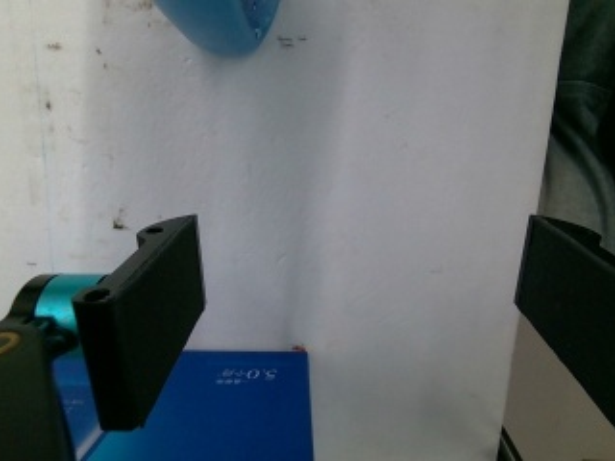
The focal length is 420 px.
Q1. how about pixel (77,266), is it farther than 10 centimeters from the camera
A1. Yes.

